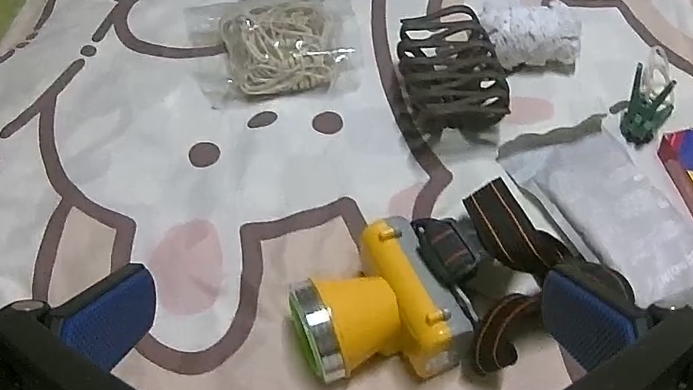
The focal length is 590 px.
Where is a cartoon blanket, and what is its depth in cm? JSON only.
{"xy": [85, 153], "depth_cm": 35.1}
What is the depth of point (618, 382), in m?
0.070
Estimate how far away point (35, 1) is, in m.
0.486
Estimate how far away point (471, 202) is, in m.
0.286
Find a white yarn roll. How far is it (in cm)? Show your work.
Location: (531, 36)
Opposite edges: (528, 7), (532, 65)
Size in pixels = √((532 - 528)² + (65 - 7)²) = 58 px
Real size ≈ 4.0 cm
Depth = focal length × real size / size in pixels = 590 × 4.0 / 58 = 40.7 cm
